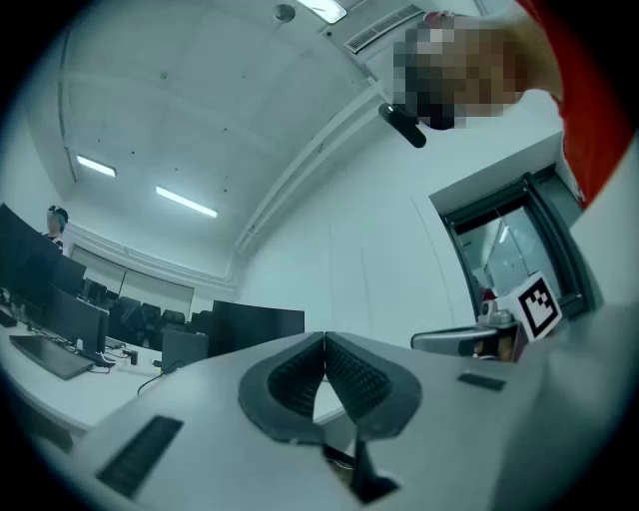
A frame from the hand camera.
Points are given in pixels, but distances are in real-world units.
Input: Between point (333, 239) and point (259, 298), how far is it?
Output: Estimated: 1.72 meters.
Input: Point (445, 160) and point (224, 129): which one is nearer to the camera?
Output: point (445, 160)
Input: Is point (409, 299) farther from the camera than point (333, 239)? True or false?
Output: False
